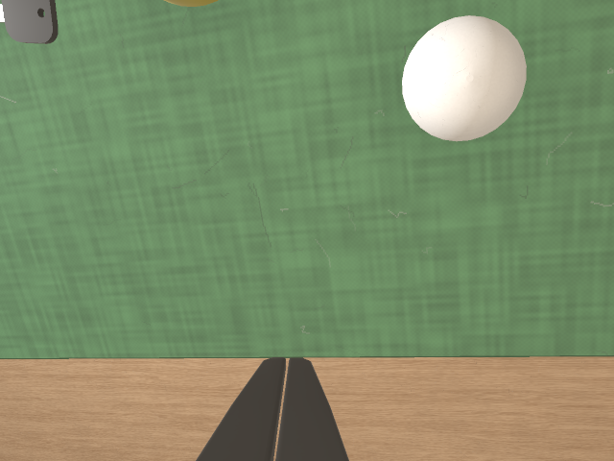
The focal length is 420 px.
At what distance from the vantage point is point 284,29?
0.599ft

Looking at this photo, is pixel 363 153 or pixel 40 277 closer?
pixel 363 153

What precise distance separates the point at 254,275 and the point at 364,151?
0.276 ft

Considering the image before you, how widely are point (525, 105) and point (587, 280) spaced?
0.082 metres

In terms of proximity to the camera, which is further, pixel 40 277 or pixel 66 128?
pixel 40 277

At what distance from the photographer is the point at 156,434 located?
51.07 inches

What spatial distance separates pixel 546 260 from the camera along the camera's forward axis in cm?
18.6

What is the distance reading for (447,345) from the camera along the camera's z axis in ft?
0.681

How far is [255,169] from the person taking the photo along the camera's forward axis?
20.4cm

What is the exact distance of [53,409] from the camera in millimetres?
1363

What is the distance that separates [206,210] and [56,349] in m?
0.141

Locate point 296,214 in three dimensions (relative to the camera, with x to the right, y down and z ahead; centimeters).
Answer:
(-0.5, -0.8, 20.6)

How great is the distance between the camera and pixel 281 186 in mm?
203

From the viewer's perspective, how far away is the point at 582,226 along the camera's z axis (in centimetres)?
17.9

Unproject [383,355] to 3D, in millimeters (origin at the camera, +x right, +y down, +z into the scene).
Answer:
(39, 64, 217)

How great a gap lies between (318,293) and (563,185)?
121mm

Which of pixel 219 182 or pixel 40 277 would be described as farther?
pixel 40 277

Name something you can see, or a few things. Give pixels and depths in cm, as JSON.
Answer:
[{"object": "key", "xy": [16, 18], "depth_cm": 20.5}, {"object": "ball", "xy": [463, 78], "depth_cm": 13.4}]
